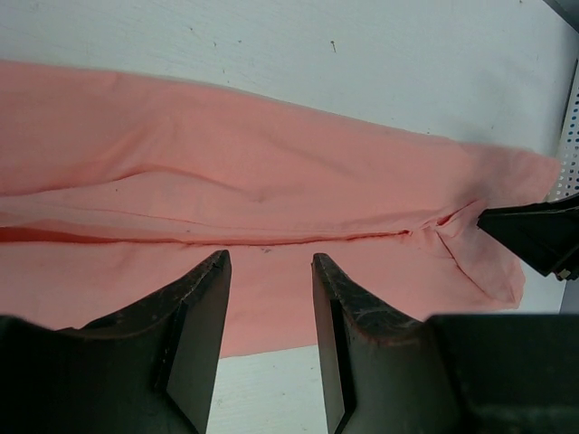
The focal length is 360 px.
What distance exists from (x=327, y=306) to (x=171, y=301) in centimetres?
4.0

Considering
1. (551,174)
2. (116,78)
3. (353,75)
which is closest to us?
(116,78)

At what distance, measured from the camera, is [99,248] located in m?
0.237

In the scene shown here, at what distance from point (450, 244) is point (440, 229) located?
4.0 cm

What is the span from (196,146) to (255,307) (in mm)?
141

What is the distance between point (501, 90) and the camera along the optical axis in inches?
17.59

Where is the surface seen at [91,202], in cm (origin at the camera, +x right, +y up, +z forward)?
(-12.7, 1.2, 23.4)

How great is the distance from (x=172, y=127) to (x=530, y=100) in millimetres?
489

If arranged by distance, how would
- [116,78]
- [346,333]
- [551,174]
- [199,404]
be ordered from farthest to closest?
[551,174] → [116,78] → [199,404] → [346,333]

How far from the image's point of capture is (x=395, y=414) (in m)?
0.049

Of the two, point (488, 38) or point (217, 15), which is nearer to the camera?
point (217, 15)

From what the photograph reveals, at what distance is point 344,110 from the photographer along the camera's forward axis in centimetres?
32.7

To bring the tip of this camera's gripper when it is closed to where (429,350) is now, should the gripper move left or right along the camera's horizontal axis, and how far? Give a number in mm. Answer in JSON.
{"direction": "right", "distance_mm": 21}

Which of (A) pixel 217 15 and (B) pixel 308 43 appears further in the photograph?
(B) pixel 308 43

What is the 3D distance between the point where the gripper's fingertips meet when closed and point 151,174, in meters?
0.143

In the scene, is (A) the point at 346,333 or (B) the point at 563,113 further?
(B) the point at 563,113

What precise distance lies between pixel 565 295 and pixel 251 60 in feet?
2.363

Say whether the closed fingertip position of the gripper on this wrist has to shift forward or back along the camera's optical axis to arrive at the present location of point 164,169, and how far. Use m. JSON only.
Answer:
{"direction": "forward", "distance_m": 0.105}

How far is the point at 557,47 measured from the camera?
496 millimetres

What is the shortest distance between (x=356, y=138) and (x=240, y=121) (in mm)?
121

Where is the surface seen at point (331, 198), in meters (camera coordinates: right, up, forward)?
(0.046, 0.021, 0.333)

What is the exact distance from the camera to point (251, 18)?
0.270 meters

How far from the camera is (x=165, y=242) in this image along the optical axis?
262 millimetres

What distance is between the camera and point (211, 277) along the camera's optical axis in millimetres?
114

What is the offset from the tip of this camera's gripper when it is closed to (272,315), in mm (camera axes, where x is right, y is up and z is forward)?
(-3, -67, 164)

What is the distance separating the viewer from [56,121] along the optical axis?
21.8 cm

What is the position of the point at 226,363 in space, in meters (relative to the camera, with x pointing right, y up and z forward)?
(-0.048, -0.123, 0.306)
